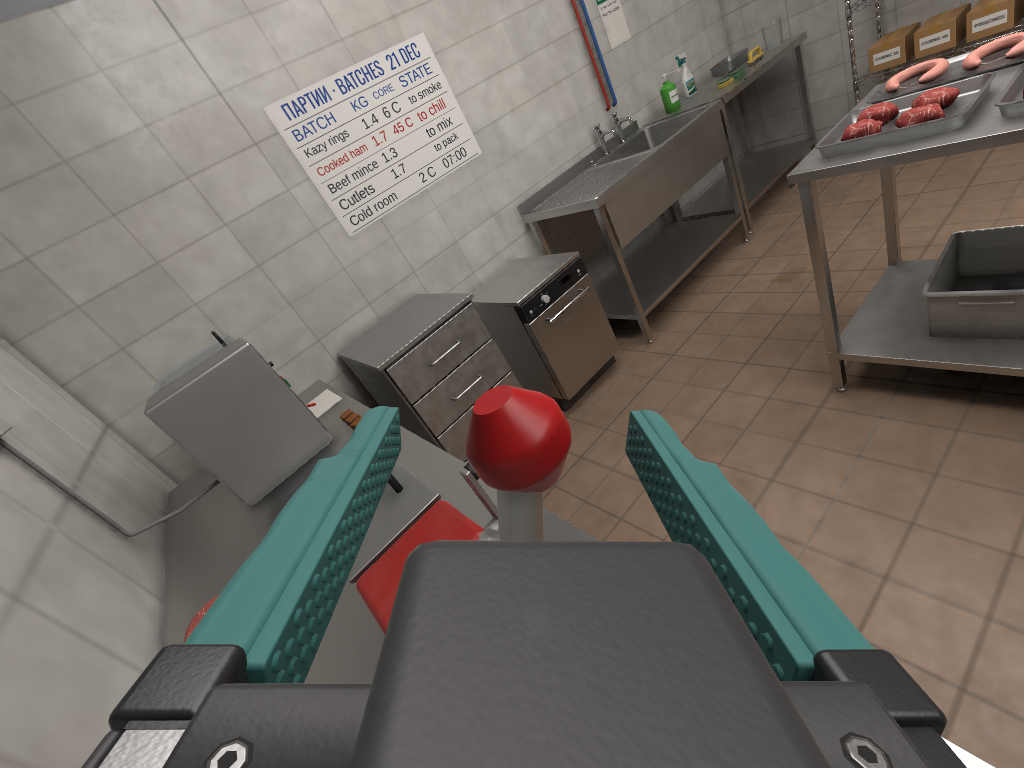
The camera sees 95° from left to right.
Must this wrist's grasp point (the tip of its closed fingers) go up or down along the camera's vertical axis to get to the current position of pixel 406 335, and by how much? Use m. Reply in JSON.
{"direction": "up", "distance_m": 0.220}

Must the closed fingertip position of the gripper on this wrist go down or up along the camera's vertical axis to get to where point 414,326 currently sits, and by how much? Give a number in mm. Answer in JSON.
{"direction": "up", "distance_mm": 264}

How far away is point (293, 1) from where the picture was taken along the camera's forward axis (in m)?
1.969

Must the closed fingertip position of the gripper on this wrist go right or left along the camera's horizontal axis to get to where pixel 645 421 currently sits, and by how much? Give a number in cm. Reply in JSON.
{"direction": "right", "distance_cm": 4.4}

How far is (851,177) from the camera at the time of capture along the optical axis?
3.178 metres

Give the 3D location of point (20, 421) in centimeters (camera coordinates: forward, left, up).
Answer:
(127.0, 133.5, -10.2)

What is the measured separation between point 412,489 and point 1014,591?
1.477 metres

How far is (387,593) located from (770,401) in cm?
189.2

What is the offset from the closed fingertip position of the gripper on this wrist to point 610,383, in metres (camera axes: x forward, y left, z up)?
(2.435, -0.547, 0.019)

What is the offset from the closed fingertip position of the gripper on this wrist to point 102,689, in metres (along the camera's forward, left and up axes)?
(0.618, 0.689, -0.497)

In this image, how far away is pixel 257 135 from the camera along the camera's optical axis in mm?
1966

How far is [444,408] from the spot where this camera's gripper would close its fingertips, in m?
1.869

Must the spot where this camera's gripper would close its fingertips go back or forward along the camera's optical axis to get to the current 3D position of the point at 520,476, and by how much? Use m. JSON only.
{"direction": "back", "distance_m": 0.023}

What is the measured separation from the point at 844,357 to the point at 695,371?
696 mm

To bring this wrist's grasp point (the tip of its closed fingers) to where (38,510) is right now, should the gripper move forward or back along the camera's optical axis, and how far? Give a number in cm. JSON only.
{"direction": "forward", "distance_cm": 85.7}

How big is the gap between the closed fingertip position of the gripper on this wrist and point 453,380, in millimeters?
1866

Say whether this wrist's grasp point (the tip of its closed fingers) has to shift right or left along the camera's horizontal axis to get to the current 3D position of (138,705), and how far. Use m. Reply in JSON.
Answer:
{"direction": "left", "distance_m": 0.049}

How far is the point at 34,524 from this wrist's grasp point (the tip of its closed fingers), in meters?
1.313

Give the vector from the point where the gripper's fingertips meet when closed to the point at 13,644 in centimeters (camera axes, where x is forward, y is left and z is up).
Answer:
(54.2, 75.8, -37.9)

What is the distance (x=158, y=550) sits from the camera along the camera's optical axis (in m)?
1.360
